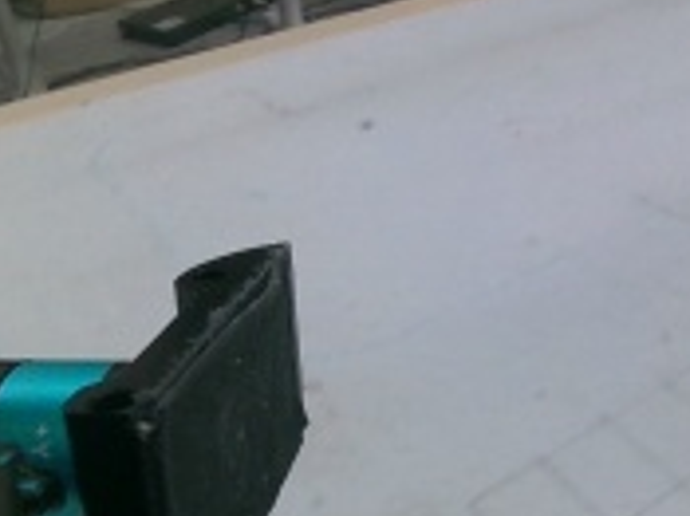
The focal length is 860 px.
How much further away from here is point (234, 1) than point (128, 332) in millimeters?
approximately 2057 millimetres
which one is more distant point (621, 171) or point (644, 435)
point (621, 171)
Quick one: depth of point (108, 490) in millimeters?
approximately 74 millimetres
